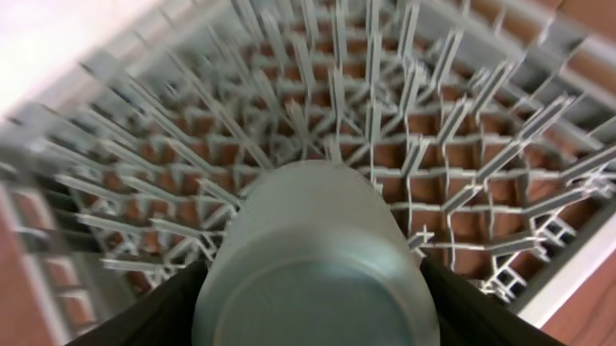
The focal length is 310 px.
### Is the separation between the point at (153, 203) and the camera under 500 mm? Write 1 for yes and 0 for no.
1

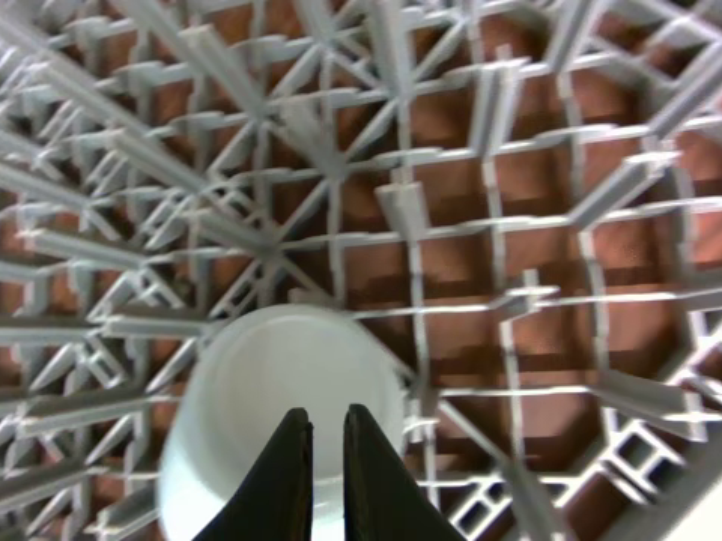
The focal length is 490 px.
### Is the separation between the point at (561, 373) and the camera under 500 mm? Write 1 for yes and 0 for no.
1

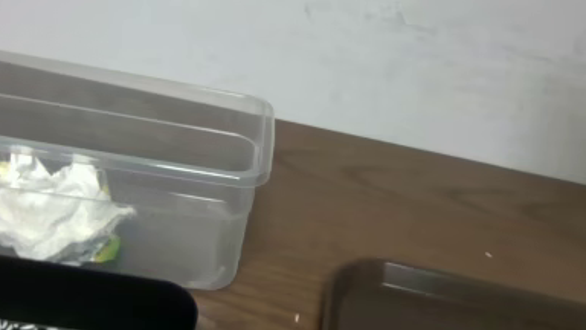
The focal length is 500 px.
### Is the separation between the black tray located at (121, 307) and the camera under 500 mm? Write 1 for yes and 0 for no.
1

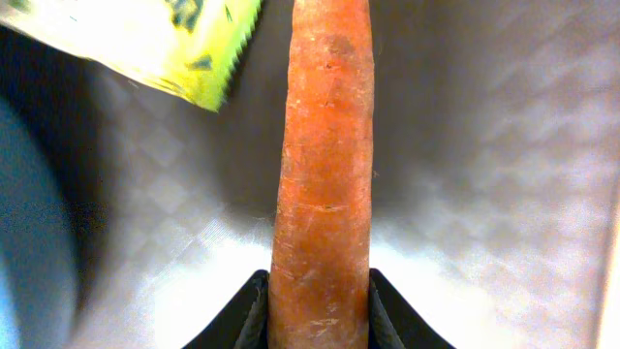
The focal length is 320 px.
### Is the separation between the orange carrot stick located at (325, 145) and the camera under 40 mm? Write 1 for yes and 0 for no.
0

